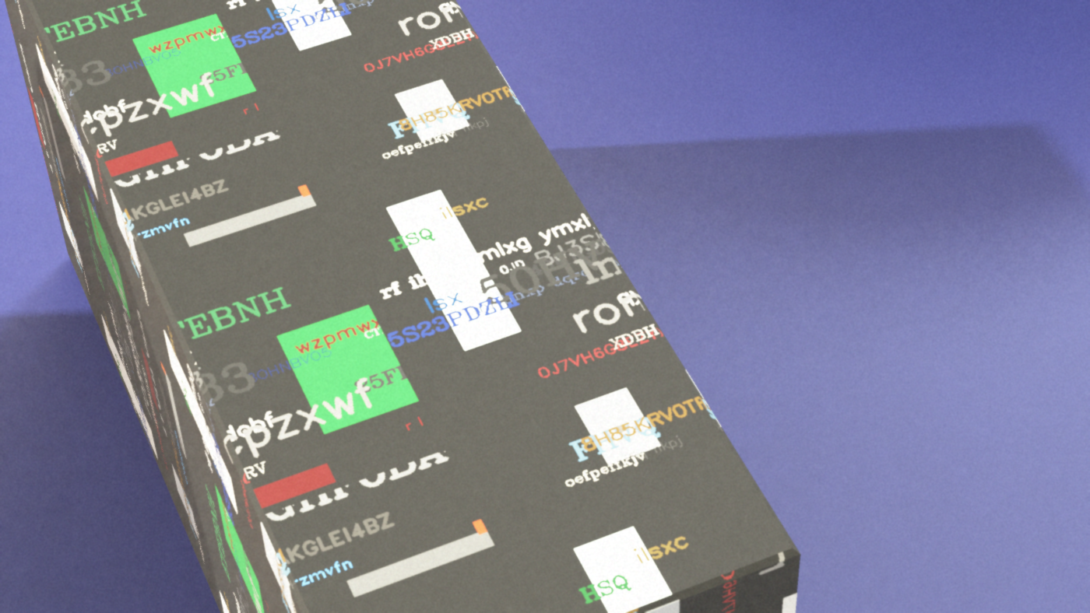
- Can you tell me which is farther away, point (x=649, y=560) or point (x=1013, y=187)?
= point (x=1013, y=187)
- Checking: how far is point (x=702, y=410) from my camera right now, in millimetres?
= 332
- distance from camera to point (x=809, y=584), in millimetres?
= 420
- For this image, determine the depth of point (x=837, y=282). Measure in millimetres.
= 464
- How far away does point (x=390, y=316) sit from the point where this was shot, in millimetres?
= 345
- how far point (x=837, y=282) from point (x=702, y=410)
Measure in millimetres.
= 137
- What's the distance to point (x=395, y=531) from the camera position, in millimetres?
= 320
